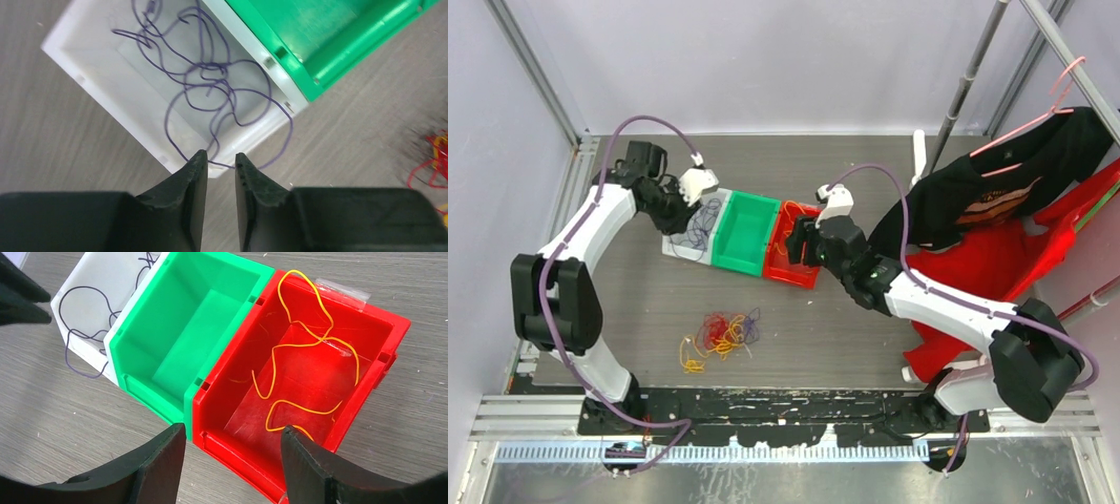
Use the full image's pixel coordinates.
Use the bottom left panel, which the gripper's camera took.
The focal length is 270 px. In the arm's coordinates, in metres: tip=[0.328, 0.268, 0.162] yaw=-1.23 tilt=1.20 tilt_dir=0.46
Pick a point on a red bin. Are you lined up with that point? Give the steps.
Red bin: at (350, 299)
Spot straight below the gripper: (277, 455)
Gap right in the picture ≈ 0.079 m
Gap up in the picture ≈ 0.111 m
Picture right, in the arm's axes = (cos(yaw), sin(yaw)) = (cos(-1.23), sin(-1.23)) = (0.334, -0.942)
Picture up, in the arm's axes = (-sin(yaw), cos(yaw)) = (0.942, 0.334)
Move = gap right · picture right + gap up · picture up = 0.079 · (0.334, -0.942) + 0.111 · (0.942, 0.334) = (0.131, -0.037) m
New position = tip + move = (0.328, 0.268) + (0.131, -0.037) = (0.459, 0.231) m
Distance to move = √(0.131² + (-0.037)²) = 0.136 m
Lined up (within 0.02 m)? 0.136 ≥ 0.02, so no
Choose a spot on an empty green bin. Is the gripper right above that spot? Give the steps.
Empty green bin: at (181, 326)
Spot straight below the gripper: (277, 455)
Gap right in the picture ≈ -0.110 m
Gap up in the picture ≈ 0.162 m
Picture right, in the arm's axes = (cos(yaw), sin(yaw)) = (cos(-1.23), sin(-1.23)) = (0.334, -0.942)
Picture up, in the arm's axes = (-sin(yaw), cos(yaw)) = (0.942, 0.334)
Move = gap right · picture right + gap up · picture up = -0.110 · (0.334, -0.942) + 0.162 · (0.942, 0.334) = (0.116, 0.158) m
New position = tip + move = (0.328, 0.268) + (0.116, 0.158) = (0.444, 0.426) m
Distance to move = √(0.116² + 0.158²) = 0.196 m
Lined up (within 0.02 m)? 0.196 ≥ 0.02, so no
